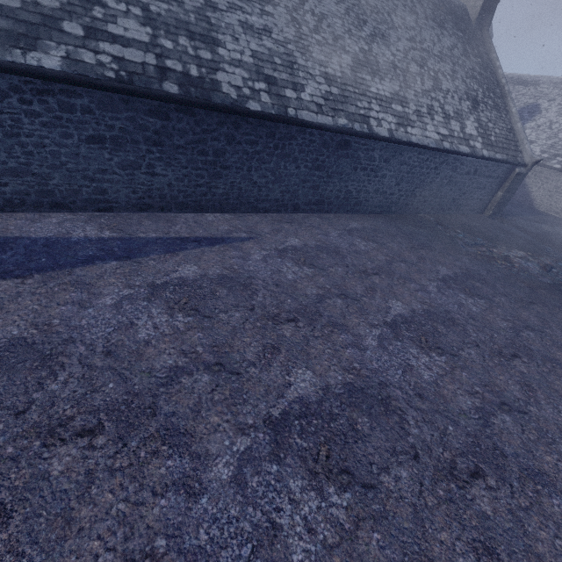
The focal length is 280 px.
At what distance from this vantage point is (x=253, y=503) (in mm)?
2869

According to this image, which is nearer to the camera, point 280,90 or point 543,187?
point 280,90

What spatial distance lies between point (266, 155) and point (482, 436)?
8036 mm

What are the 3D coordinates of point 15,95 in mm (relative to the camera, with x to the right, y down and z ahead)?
(-5074, -3547, 5367)

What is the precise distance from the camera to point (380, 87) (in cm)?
1008

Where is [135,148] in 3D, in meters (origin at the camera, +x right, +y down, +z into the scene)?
(-3.48, -3.17, 6.74)

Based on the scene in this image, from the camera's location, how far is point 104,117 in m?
6.15

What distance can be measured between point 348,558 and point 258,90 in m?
9.17

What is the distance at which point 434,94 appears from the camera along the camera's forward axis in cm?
1174

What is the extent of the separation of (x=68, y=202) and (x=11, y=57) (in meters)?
2.74

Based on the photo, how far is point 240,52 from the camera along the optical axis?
745 cm

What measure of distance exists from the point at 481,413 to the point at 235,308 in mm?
4364

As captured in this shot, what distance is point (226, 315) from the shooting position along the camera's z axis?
504cm

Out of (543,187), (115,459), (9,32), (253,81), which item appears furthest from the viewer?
(543,187)

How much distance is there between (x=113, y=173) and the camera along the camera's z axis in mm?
6824

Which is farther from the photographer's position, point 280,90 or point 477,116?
point 477,116

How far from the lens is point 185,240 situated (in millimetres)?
6926

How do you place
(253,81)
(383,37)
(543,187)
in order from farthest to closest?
(543,187)
(383,37)
(253,81)

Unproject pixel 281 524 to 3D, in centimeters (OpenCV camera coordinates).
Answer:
(0, 241, 278)

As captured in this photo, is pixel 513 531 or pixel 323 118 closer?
pixel 513 531

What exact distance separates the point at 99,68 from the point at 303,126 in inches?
195

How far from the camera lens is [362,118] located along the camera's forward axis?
9.27 metres

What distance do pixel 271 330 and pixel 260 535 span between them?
2757mm
